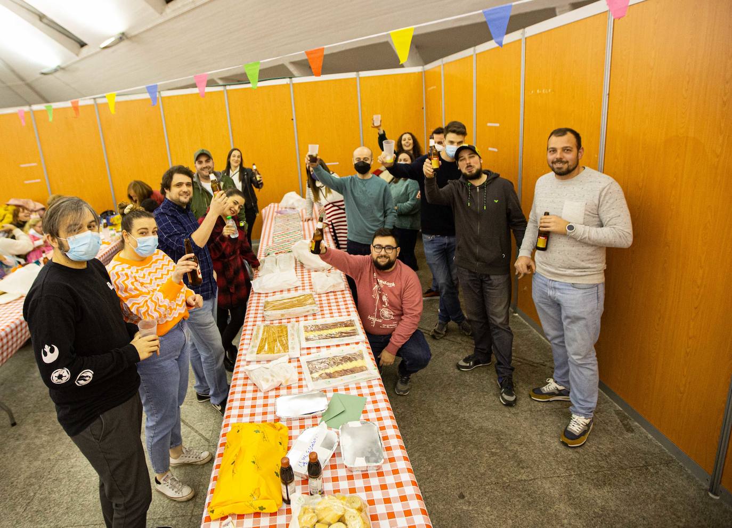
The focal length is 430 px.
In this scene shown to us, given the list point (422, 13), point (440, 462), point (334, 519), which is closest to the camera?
point (334, 519)

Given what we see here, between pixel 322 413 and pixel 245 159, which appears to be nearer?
pixel 322 413

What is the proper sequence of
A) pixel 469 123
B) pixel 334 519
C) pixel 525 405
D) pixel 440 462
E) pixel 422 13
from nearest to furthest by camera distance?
pixel 334 519
pixel 440 462
pixel 525 405
pixel 469 123
pixel 422 13

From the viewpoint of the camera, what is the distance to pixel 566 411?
2.89 m

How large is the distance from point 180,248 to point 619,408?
3.00m

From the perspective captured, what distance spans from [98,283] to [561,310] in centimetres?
245

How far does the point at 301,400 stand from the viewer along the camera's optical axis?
183cm

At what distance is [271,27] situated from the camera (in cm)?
766

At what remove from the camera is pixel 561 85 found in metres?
3.14

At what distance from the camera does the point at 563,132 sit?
7.89ft

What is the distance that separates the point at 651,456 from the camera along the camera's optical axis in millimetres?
2484

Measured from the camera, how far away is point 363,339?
230 cm

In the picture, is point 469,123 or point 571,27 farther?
point 469,123

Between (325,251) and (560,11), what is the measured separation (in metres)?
6.03

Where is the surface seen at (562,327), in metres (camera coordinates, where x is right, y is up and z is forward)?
(1.26, -0.41, 2.77)

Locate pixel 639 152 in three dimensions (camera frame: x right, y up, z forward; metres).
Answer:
(1.56, 0.64, 2.48)

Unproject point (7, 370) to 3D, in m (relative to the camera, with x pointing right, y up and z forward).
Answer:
(-3.27, -0.97, 3.96)

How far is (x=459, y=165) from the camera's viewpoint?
2969 millimetres

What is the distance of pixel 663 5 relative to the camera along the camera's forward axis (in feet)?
7.30

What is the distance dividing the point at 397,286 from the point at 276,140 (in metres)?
4.94

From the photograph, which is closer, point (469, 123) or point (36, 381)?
point (36, 381)

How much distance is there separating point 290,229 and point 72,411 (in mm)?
3121

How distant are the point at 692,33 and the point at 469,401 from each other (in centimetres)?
246
